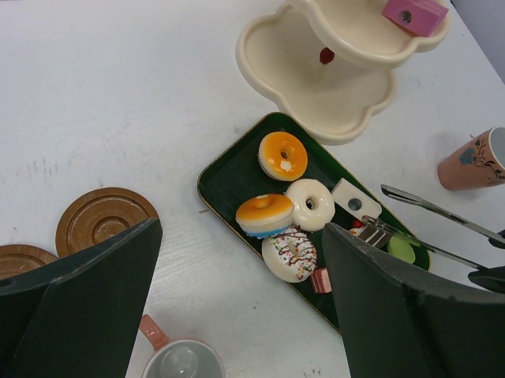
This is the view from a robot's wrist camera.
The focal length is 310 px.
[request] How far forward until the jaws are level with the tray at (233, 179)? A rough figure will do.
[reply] roughly 0.19 meters
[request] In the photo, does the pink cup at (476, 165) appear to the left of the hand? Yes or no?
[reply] no
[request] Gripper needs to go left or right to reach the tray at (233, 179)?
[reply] left
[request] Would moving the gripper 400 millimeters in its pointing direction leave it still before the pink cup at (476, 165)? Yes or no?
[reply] no
